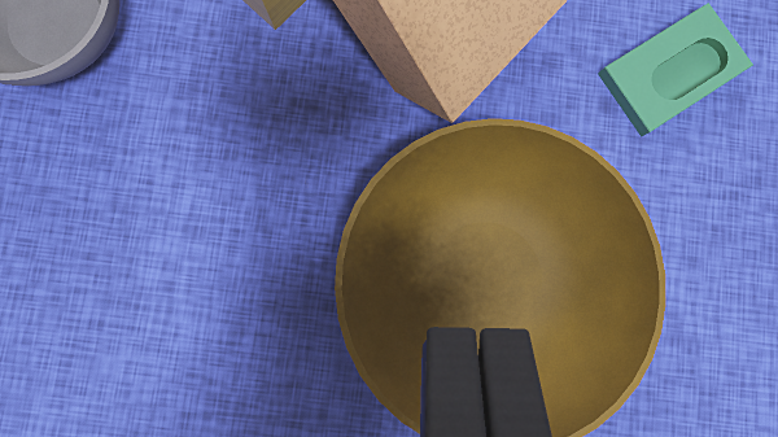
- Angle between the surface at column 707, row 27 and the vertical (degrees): 90°
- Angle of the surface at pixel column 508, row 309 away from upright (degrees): 90°
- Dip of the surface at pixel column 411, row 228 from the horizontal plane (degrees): 38°
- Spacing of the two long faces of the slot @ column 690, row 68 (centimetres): 2.1 cm
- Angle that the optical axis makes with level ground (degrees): 85°
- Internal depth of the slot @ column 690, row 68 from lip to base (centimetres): 0.7 cm
